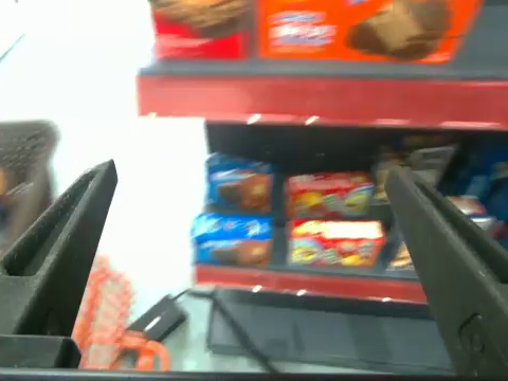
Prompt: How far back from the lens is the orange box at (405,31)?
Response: 24.7 cm.

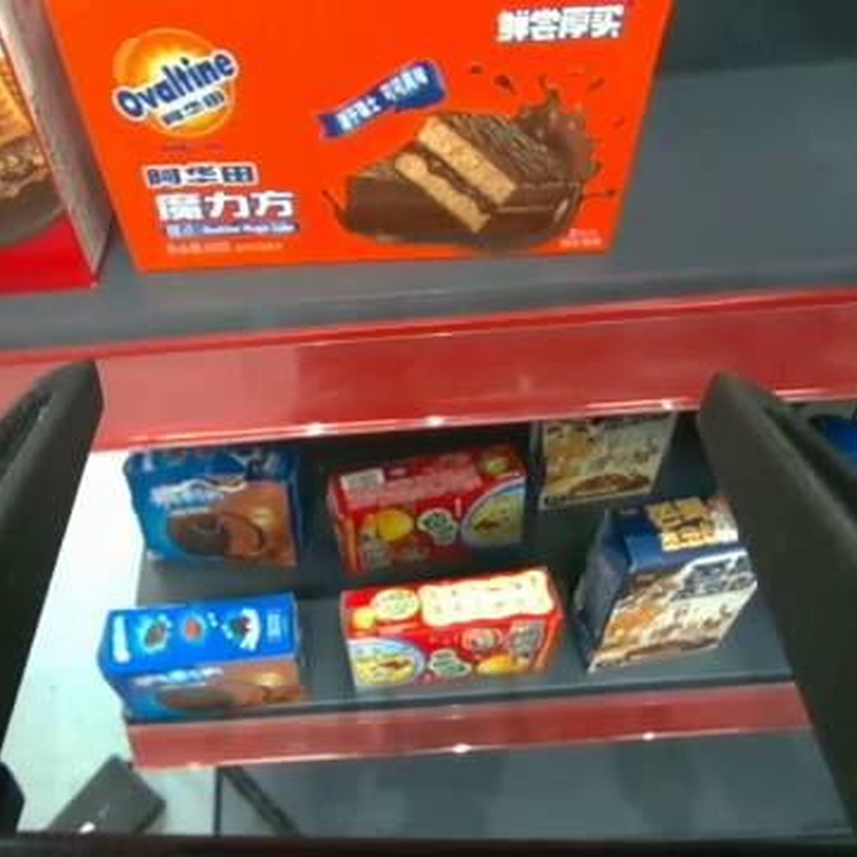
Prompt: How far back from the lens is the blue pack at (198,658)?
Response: 46.5 cm.

